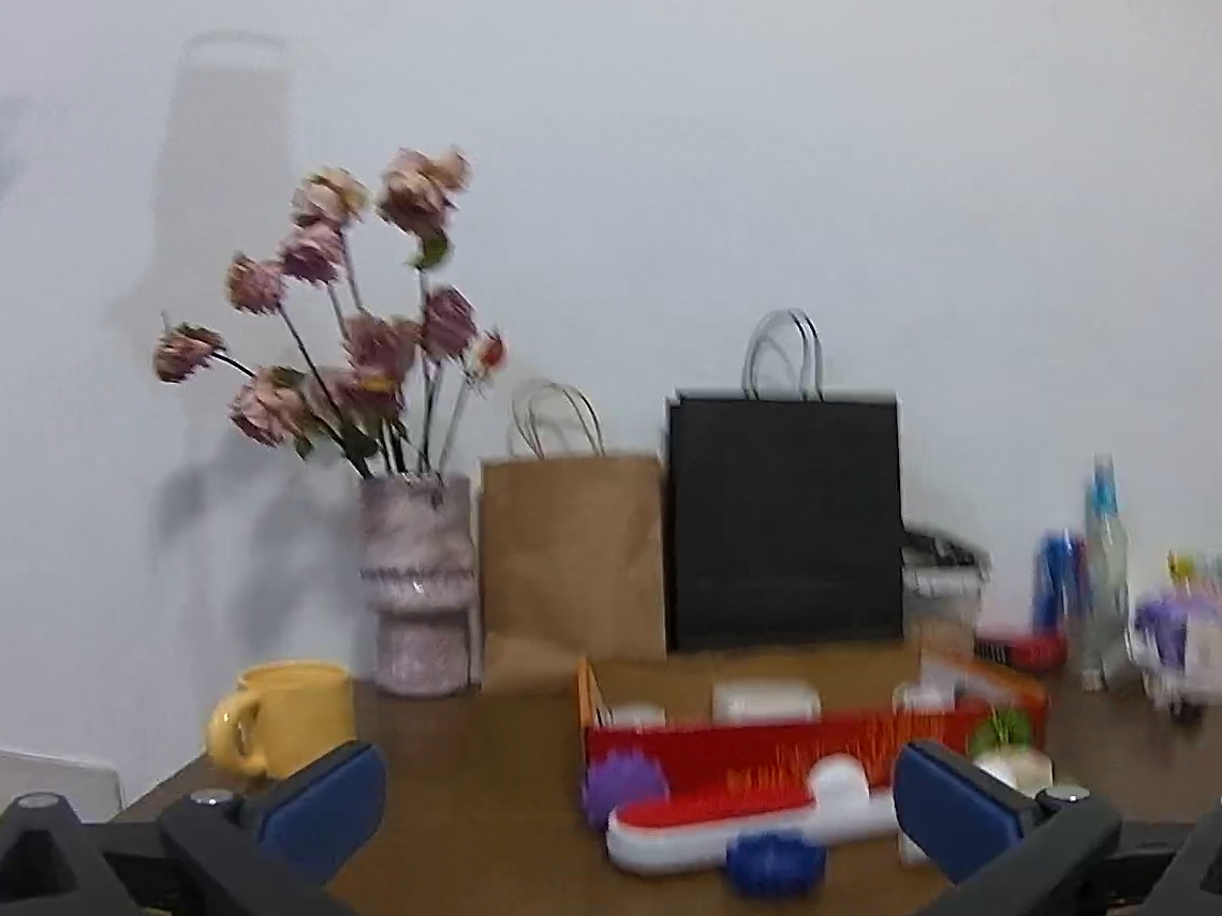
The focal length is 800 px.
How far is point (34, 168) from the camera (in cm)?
87.6
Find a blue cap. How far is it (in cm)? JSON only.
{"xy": [774, 862], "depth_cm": 39.0}
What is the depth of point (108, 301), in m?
0.901
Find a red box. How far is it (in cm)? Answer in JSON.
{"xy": [702, 755], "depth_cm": 49.0}
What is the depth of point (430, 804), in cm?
53.0
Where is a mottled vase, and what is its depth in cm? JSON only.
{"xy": [416, 523], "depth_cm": 82.1}
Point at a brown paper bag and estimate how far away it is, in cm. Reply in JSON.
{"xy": [571, 528], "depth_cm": 89.4}
